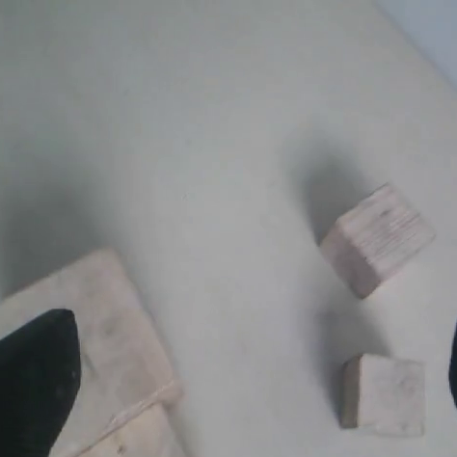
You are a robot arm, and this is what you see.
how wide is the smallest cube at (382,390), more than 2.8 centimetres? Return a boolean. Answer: True
